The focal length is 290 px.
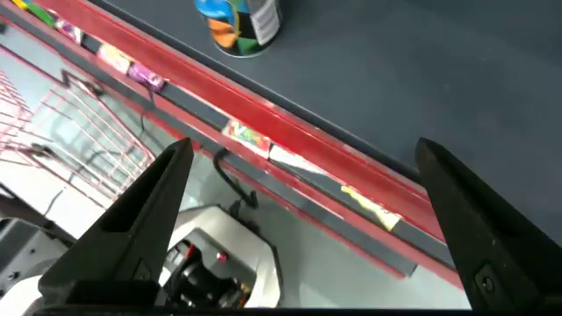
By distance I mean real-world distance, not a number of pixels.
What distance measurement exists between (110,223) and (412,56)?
241mm

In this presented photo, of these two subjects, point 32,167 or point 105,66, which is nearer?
point 105,66

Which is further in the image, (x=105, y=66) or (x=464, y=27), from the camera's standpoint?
(x=105, y=66)

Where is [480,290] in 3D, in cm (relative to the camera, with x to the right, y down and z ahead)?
(5.7, 3.7, 8.3)

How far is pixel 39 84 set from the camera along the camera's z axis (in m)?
1.43

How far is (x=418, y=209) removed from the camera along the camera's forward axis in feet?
0.70

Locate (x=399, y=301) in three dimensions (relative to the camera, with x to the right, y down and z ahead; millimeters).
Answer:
(423, 507, 1038)

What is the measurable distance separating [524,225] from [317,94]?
0.571 feet

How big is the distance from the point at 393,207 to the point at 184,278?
3.179 ft

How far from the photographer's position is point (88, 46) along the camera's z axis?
779 millimetres

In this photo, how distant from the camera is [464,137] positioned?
215mm

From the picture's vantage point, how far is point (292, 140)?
0.24 m

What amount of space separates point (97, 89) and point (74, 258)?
1479 millimetres

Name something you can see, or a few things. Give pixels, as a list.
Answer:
- red wire cart (79, 132)

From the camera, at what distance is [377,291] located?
3.458 feet

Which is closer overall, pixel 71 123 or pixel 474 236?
pixel 474 236

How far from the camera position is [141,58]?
0.28 m

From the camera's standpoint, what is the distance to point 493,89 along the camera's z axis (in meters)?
0.22
